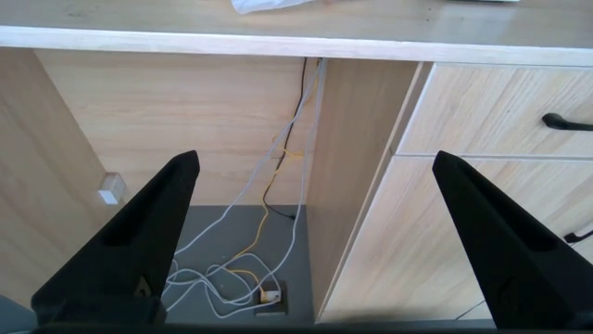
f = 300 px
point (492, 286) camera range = 9.3 centimeters
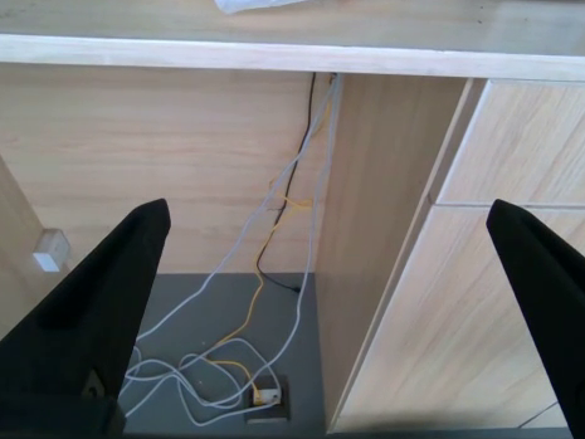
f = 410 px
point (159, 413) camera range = 100.8 centimeters
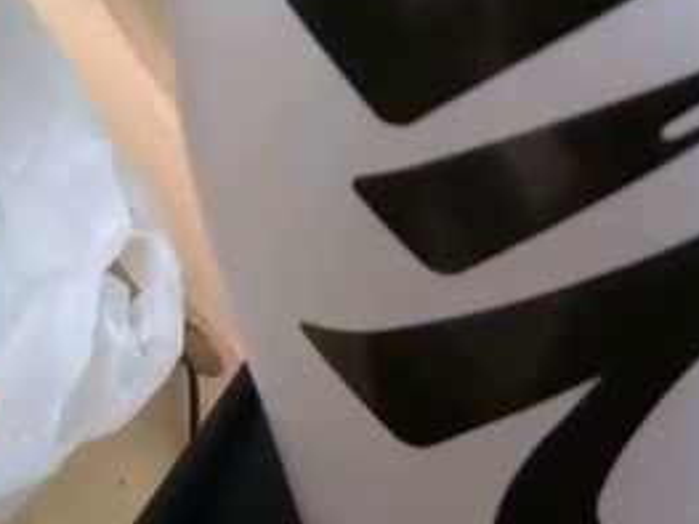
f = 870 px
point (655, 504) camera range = 6.0 centimeters
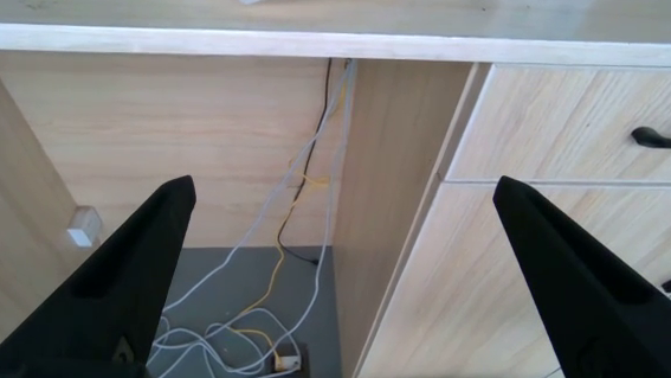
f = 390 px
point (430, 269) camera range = 52.6 centimeters
